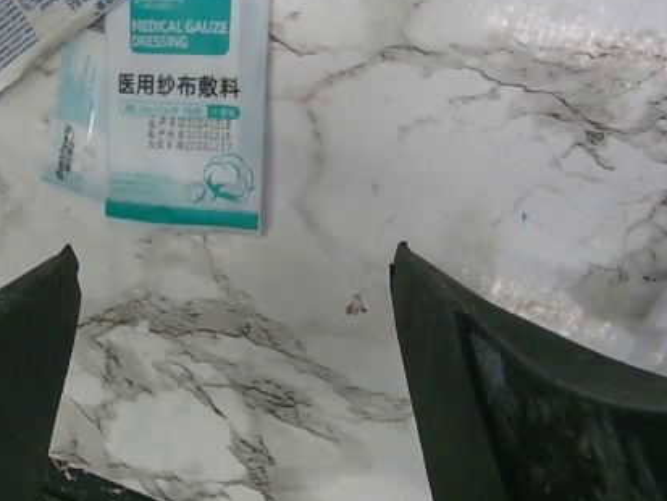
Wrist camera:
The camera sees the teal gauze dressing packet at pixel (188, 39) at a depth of 0.22 m.
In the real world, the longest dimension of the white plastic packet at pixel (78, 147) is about 0.06 m.
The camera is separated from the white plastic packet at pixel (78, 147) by 0.24 m.
